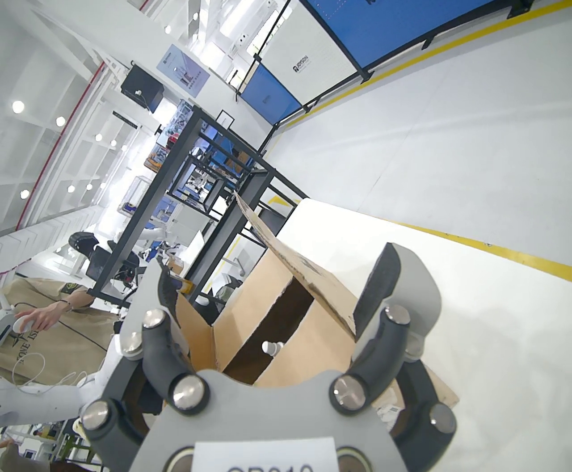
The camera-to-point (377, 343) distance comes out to 6.2 cm.
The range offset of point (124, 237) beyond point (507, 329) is 51.7 cm.
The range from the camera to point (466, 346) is 23.5 cm.
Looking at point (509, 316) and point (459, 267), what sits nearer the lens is point (509, 316).
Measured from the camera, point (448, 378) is 23.4 cm away.
